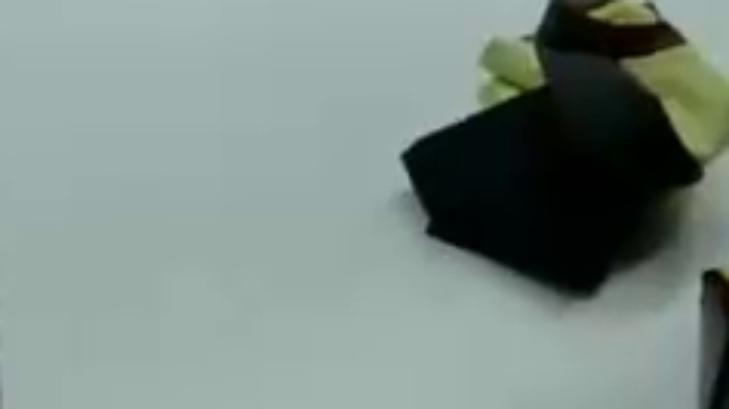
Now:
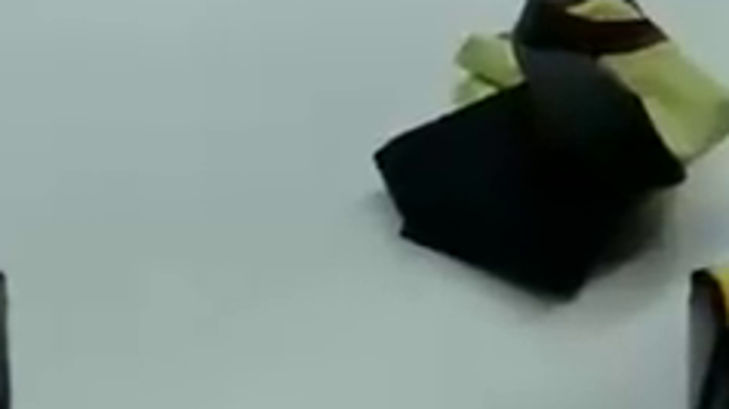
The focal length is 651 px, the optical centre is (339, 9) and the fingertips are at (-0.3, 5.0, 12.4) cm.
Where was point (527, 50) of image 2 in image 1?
[549, 53]
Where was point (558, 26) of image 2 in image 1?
[579, 29]
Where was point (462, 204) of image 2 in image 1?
[486, 203]
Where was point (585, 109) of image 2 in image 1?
[606, 111]
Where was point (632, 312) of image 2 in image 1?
[650, 308]
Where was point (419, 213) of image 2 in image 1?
[444, 212]
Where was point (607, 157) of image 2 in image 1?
[627, 157]
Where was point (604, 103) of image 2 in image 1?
[624, 105]
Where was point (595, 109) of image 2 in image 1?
[615, 111]
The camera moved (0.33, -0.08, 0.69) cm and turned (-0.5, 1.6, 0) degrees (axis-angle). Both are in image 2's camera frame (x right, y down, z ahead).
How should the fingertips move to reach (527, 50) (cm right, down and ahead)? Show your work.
Same point in image 1: (549, 53)
Lens distortion: small
With the camera's turn undone = (549, 53) rotated by (0.5, -1.6, 0) degrees = (529, 47)
Parallax in y = 47 - 50 = -3 px, too small to triangulate
Depth by eye ~ 31.7 cm
Right of the camera ~ 9.4 cm
Down from the camera ~ 2.1 cm
Offset = (right, down, depth) - fingertips = (9.4, 2.1, 31.7) - (-0.3, 5.0, 12.4) = (9.7, -2.9, 19.3) cm
Between the fingers? no
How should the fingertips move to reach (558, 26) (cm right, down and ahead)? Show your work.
Same point in image 1: (579, 29)
Lens distortion: small
With the camera's turn undone = (579, 29) rotated by (0.5, -1.6, 0) degrees = (559, 23)
Parallax in y = 23 - 26 = -3 px, too small to triangulate
Depth by eye ~ 32.4 cm
Right of the camera ~ 11.3 cm
Down from the camera ~ 0.9 cm
Offset = (right, down, depth) - fingertips = (11.3, 0.9, 32.4) - (-0.3, 5.0, 12.4) = (11.6, -4.1, 20.0) cm
Between the fingers? no
